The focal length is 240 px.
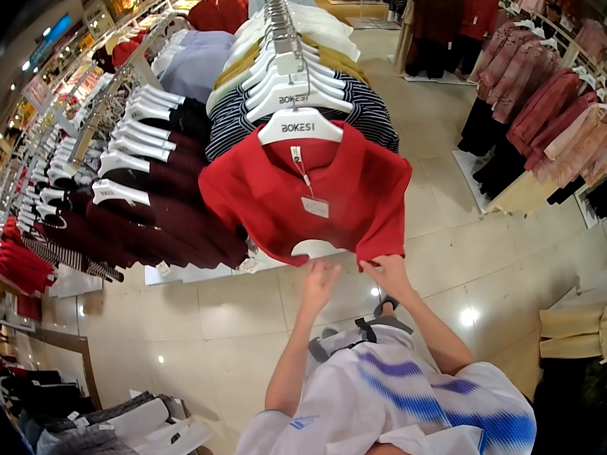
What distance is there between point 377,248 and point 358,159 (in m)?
0.201

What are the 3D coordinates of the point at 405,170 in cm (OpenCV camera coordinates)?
(18.5, -10.6, 40.2)

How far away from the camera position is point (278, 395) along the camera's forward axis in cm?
39.6

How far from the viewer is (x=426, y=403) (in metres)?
0.196

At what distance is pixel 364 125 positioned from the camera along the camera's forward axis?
0.432m

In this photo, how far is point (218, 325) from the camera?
4.784 ft

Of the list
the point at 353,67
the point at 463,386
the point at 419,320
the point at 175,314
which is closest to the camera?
the point at 463,386

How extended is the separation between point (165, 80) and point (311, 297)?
33.40 inches

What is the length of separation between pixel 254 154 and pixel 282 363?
398 mm

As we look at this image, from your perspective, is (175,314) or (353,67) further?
(175,314)

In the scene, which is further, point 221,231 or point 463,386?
point 221,231

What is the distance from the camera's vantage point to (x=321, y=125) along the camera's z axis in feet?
1.118

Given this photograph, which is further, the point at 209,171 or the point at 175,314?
the point at 175,314

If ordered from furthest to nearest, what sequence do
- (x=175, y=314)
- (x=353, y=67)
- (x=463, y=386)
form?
(x=175, y=314)
(x=353, y=67)
(x=463, y=386)

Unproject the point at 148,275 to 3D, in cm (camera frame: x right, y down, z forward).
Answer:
(-123.1, 36.6, 158.2)

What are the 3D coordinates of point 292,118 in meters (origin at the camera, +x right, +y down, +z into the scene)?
(-0.018, -0.161, 0.332)

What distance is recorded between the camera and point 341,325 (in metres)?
1.352

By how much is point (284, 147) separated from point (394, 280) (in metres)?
0.325

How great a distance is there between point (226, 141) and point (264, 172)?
124mm

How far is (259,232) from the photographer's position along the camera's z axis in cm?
61.8

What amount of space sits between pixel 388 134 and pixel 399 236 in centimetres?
21.9

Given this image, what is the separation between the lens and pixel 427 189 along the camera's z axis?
1.827 metres

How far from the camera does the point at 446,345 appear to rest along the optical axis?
0.369m
